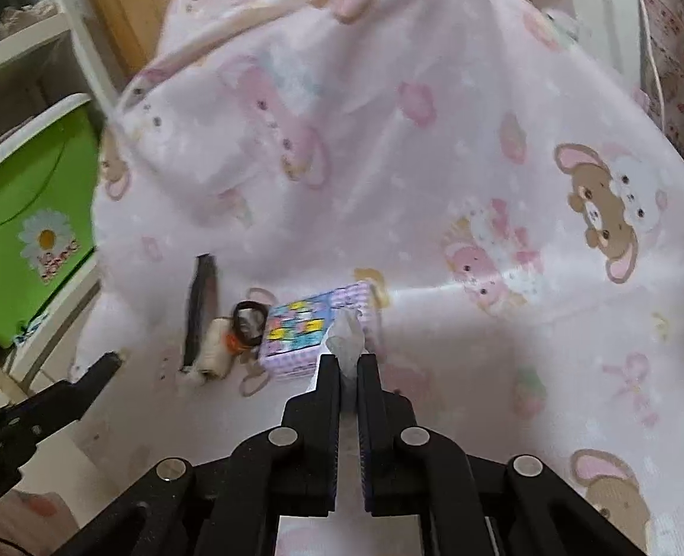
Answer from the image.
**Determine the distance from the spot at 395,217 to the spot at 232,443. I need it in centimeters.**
17.6 centimetres

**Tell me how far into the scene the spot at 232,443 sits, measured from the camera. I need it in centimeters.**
20.9 centimetres

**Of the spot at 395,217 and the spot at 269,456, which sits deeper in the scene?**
the spot at 395,217

